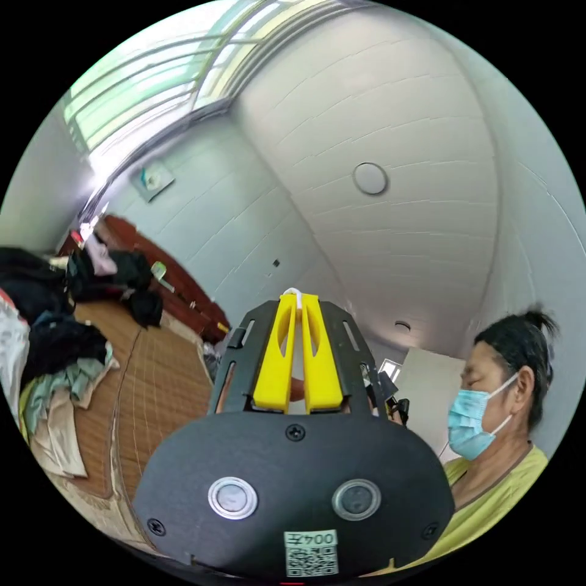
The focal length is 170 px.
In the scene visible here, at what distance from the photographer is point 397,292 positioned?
3057 millimetres

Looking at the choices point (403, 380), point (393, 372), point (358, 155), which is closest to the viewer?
point (358, 155)

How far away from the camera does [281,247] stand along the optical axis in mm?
3057

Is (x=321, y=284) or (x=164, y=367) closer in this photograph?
(x=164, y=367)

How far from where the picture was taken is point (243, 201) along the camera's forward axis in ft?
8.04

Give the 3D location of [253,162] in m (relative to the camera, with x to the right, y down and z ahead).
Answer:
(-0.678, -2.310, 2.331)

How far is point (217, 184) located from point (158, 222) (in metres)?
1.03

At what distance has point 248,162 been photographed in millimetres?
2284

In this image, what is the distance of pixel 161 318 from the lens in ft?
5.73

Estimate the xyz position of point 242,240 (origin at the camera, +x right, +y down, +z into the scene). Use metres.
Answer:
(-0.820, -0.960, 2.607)

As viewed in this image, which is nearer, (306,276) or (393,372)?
(306,276)

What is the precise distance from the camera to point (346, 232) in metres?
2.75

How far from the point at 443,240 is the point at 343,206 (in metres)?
1.50

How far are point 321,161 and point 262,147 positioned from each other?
3.734 ft

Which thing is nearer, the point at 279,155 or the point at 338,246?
the point at 279,155

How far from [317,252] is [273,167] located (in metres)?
1.90

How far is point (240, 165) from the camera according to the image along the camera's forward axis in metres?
2.23

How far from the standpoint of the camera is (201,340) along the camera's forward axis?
219.9 centimetres

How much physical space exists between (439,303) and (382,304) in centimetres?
140.3

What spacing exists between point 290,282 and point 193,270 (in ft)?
5.82

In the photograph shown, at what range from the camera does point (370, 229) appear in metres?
2.35

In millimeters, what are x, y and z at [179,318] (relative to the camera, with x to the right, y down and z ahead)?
(-1547, 242, 2030)

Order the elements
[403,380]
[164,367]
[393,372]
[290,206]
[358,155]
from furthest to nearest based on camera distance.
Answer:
[393,372], [290,206], [403,380], [358,155], [164,367]
